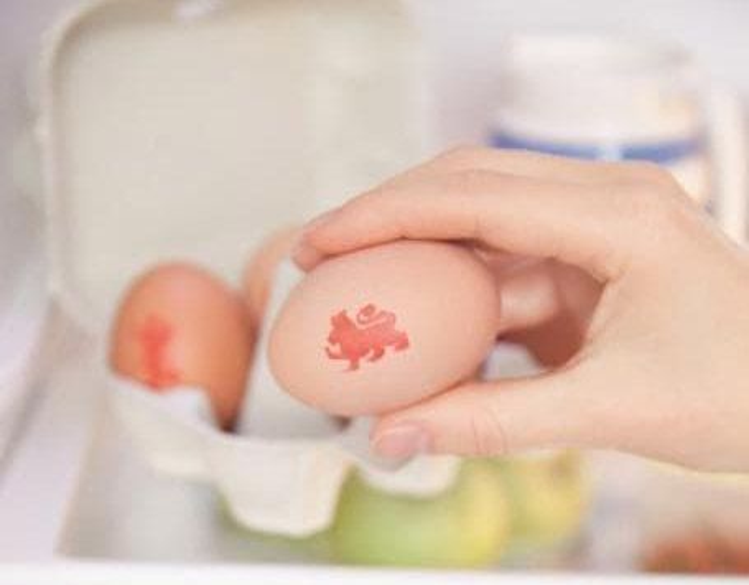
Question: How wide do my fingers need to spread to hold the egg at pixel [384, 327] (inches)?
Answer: 1.5

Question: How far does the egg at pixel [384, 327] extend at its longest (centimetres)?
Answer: 5.7

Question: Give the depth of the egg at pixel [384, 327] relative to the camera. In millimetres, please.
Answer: 542

